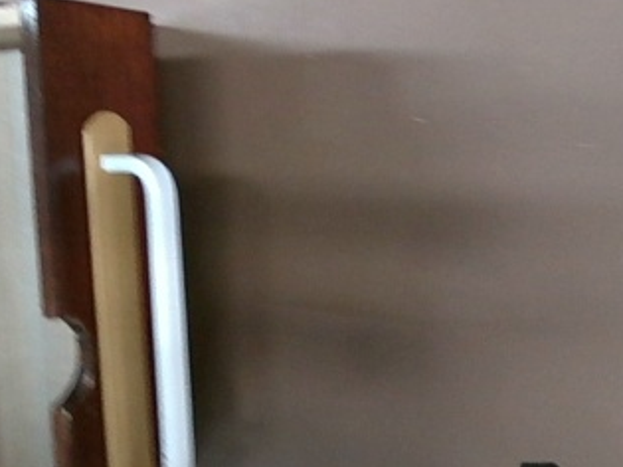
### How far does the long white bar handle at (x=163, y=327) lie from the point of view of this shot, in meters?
around 0.378m

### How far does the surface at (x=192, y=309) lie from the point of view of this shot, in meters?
around 0.542m

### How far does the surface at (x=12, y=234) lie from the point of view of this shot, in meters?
around 0.406m

